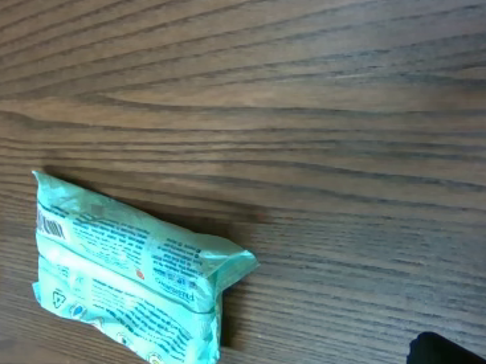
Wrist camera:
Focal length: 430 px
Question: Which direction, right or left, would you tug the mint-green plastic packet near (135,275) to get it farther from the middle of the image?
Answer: Left.

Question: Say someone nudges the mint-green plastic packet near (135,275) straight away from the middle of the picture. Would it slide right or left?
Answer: Left.

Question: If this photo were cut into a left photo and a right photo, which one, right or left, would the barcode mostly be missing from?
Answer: Right.

